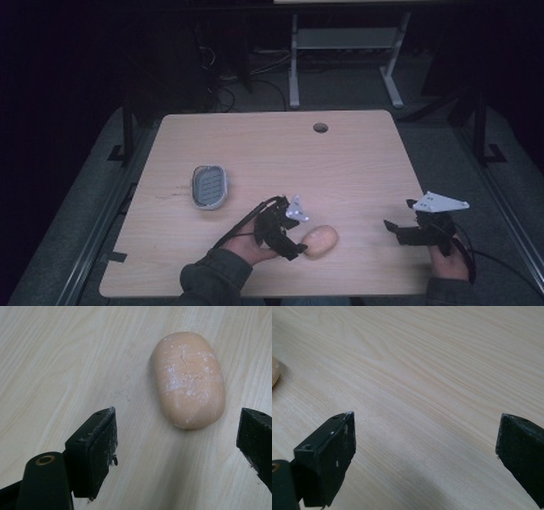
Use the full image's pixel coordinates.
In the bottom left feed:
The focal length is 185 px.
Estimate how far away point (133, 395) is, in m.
0.18
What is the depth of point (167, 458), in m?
0.16
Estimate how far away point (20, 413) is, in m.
0.18
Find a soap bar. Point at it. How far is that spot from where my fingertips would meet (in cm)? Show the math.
Where the fingertips would meet: at (177, 420), depth ≈ 11.4 cm
Soap bar: at (188, 378), depth ≈ 15.0 cm
Forward = object depth - fingertip depth = 15.0 - 11.4 = 3.6 cm
Right of the fingertips ≈ 1.2 cm
Down from the fingertips ≈ -3.1 cm
Straight-line distance = √(forward² + right² + down²) = √(3.6² + 1.2² + (-3.1)²) = 4.9 cm
